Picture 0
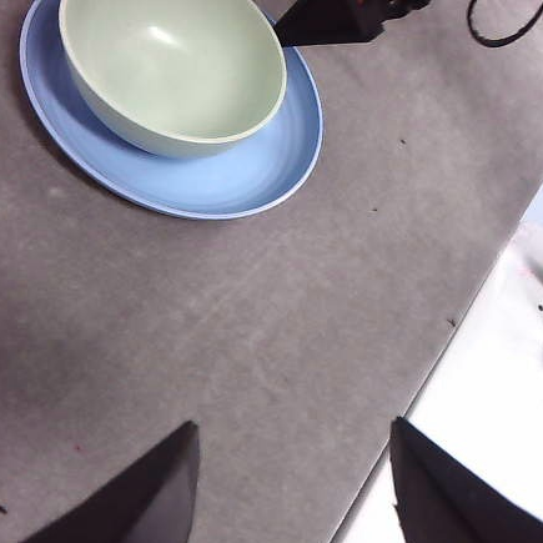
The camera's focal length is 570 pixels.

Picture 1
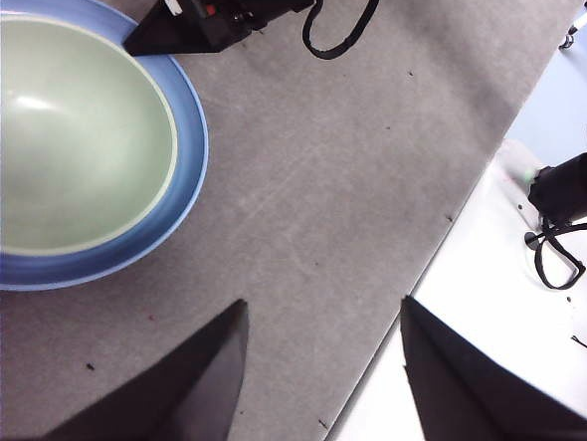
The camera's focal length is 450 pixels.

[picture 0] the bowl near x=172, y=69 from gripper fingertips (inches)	14
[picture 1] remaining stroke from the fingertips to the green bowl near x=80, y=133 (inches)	8
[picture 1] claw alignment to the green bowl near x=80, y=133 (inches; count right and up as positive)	-7, 0
